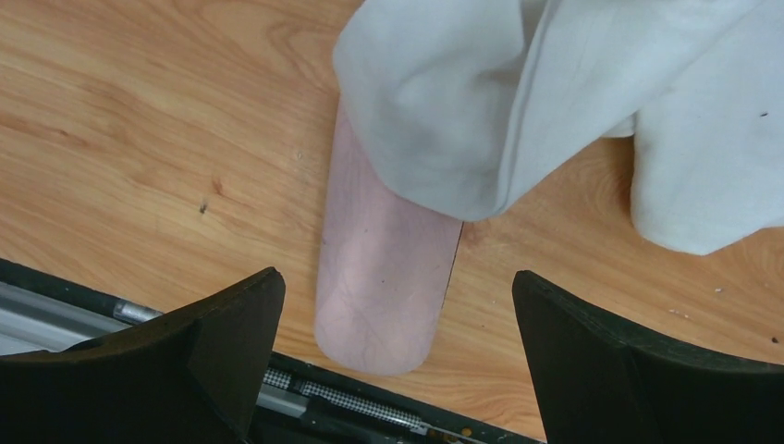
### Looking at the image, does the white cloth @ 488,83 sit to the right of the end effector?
yep

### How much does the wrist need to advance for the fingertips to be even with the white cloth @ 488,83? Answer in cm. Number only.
4.4

